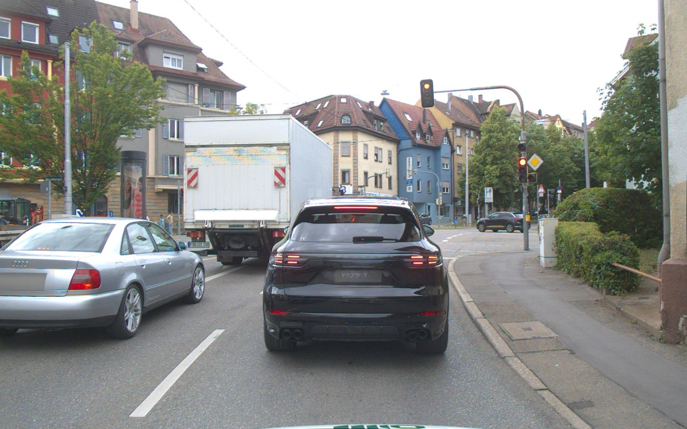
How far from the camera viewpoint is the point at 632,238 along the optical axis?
895 cm

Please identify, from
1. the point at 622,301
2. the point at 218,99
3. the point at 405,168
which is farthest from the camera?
the point at 405,168

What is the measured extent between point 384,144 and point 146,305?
69691mm

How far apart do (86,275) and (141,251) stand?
4.08 feet

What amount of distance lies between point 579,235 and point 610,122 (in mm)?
7487

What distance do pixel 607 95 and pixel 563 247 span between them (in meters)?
6.45

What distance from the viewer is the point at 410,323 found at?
5.53 m

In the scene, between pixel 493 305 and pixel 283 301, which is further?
pixel 493 305

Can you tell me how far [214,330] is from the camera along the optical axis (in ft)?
24.0

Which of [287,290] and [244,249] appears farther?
[244,249]

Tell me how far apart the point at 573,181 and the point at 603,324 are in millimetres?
73429

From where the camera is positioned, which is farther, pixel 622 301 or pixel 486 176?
pixel 486 176

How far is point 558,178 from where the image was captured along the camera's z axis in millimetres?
69933

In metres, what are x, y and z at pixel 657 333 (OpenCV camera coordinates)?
(3.45, 1.31, 6.48)

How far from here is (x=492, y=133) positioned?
64536mm

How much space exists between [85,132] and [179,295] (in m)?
24.7

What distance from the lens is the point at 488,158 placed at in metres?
64.1

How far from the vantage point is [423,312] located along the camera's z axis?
219 inches

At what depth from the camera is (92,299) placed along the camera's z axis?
19.9ft

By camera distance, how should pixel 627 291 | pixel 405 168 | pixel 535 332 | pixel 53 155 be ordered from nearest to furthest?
pixel 535 332 → pixel 627 291 → pixel 53 155 → pixel 405 168

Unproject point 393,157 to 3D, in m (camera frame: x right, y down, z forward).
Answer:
(6.04, -6.89, 78.11)

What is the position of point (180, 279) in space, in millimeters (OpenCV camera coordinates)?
(-2457, 958, 8431)

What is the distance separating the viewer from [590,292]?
916 cm
